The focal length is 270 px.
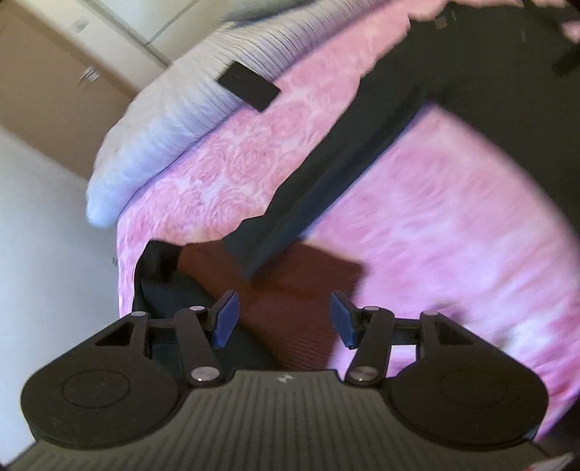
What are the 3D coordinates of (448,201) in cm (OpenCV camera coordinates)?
(20.2, -3.9, 29.2)

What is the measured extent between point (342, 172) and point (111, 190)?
70.7 cm

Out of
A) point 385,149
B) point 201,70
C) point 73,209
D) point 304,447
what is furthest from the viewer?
point 73,209

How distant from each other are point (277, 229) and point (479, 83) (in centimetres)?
42.4

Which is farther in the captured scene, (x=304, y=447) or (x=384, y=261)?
(x=384, y=261)

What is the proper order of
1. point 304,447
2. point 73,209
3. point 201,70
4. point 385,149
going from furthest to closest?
1. point 73,209
2. point 201,70
3. point 385,149
4. point 304,447

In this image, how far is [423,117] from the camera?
35.4cm

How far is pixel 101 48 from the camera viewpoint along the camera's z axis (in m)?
1.24

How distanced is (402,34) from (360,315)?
66.5 centimetres

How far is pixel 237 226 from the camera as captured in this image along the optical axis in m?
0.45

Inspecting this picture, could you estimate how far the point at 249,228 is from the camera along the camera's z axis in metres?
0.43

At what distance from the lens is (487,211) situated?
0.26 meters

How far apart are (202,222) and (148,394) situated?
532mm

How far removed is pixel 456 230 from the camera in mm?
274

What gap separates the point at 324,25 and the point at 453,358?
778 millimetres

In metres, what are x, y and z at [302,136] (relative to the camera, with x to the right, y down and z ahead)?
(0.030, -0.181, 0.483)

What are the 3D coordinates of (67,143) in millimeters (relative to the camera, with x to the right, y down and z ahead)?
(-1853, -758, 1603)

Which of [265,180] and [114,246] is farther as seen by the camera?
[114,246]

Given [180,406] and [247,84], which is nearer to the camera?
[180,406]

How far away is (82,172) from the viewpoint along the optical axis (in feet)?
6.16

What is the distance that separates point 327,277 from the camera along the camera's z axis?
34.1 cm

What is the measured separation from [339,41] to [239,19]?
1.293 feet

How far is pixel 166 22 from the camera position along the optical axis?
4.346 ft
